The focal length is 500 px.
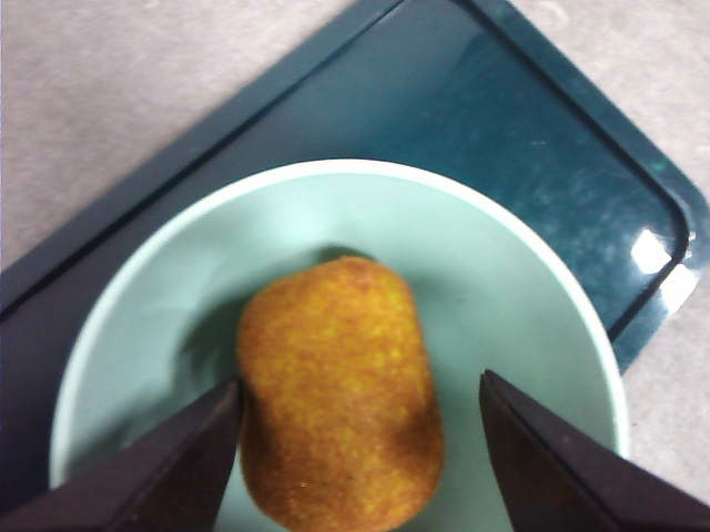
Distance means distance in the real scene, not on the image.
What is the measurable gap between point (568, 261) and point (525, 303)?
0.189 ft

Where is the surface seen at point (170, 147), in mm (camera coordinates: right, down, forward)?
(-66, -41, 173)

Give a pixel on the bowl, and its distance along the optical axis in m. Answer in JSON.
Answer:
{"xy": [366, 169], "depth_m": 0.125}

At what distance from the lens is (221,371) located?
156 mm

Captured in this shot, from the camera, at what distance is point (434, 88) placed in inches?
7.64

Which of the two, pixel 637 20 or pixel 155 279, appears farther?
pixel 637 20

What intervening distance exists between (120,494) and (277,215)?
76 mm

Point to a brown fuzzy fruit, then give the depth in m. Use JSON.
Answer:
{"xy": [338, 388], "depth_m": 0.117}

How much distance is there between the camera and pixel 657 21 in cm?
22.0

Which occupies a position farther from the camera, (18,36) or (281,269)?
(18,36)

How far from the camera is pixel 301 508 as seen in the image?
115mm

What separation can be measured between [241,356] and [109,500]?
5.4 centimetres

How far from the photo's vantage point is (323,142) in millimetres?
183

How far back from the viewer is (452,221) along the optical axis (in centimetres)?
13.5

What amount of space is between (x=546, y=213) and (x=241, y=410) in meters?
0.130

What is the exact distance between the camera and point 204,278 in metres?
0.134

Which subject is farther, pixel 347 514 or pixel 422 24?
pixel 422 24

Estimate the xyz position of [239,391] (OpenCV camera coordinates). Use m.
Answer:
(-0.029, 0.029, 0.119)

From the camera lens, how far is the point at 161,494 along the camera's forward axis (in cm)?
8.3
